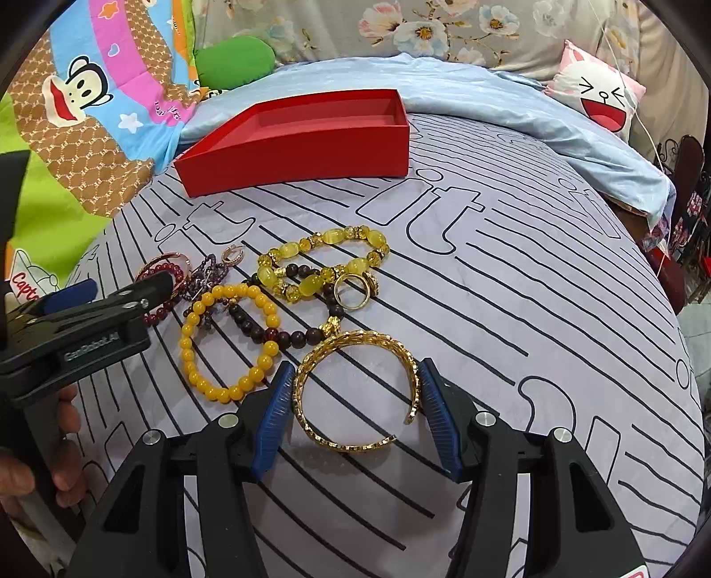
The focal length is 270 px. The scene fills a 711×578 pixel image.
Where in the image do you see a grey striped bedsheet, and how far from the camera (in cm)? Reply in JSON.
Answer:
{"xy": [510, 289], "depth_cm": 15.0}

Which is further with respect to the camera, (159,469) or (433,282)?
(433,282)

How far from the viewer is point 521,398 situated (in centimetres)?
11.0

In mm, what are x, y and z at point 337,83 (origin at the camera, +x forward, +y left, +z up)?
(467, 42, 473)

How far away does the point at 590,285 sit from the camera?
14.5 cm

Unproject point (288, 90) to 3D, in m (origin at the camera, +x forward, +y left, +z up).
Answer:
(0.463, 0.150, 0.456)

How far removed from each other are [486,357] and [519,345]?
0.073 feet

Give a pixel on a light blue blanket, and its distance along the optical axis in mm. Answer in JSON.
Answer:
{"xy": [466, 98], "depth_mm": 374}

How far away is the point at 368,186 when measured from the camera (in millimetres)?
227

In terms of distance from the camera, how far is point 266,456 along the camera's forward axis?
0.226 ft

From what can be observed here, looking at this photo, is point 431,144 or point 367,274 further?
point 431,144

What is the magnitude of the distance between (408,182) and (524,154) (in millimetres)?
204

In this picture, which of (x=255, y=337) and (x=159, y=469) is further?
(x=255, y=337)

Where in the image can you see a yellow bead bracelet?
(231, 343)

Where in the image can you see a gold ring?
(351, 291)

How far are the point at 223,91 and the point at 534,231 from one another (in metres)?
1.082

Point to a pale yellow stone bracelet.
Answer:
(320, 262)

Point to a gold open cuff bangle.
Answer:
(356,391)

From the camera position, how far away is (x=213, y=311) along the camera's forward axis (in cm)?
15.8

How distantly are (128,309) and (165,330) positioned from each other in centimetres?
8.0

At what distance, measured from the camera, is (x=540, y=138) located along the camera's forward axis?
13.79 inches

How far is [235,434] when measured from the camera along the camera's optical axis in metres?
0.067

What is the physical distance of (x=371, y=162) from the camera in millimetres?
225
